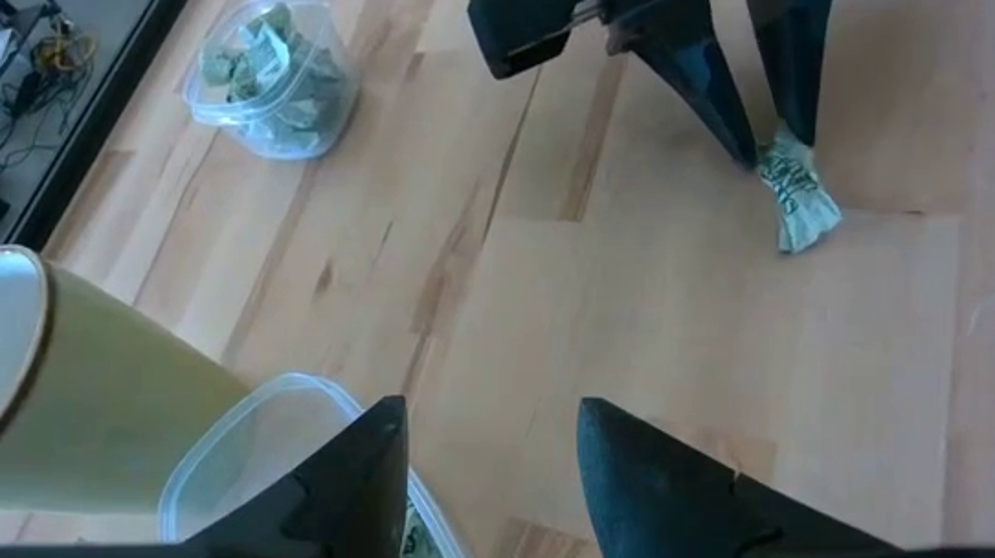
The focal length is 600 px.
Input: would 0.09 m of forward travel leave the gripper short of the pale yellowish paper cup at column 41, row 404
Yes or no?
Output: No
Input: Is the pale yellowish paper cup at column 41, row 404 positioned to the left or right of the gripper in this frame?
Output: left
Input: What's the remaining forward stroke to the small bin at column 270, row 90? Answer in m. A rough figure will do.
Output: 0.24
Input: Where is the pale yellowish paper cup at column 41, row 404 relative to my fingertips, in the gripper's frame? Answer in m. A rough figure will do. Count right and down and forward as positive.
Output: -0.14, 0.04, 0.07
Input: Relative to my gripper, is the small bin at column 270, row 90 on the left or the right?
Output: left
